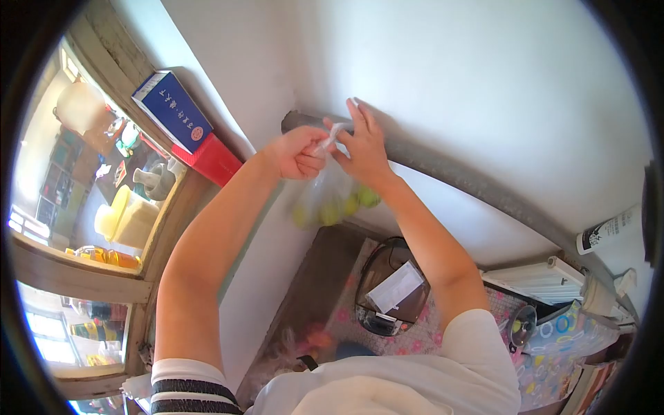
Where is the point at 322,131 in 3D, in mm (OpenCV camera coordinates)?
(-19, -139, 333)

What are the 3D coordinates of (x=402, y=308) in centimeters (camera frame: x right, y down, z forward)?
(24.1, 32.7, 66.6)

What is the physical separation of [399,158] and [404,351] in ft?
2.863

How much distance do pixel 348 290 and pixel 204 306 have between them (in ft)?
2.480

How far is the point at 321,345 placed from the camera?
4.086 feet

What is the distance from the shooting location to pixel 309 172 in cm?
34.0

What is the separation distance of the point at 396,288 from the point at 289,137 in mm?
600

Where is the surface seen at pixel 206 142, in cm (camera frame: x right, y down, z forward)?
(-23.5, -13.3, 32.4)

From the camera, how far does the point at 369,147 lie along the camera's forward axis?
0.345 meters

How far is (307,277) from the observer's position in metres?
1.291

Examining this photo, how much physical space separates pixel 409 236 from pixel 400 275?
39.3cm

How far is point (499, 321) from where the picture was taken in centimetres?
76.2

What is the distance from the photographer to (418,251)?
0.344m

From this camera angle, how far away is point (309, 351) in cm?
122.7

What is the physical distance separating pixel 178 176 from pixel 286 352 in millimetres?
1278

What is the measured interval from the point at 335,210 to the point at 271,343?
47.01 inches

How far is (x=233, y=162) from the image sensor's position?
0.404m

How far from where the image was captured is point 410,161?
1.229ft
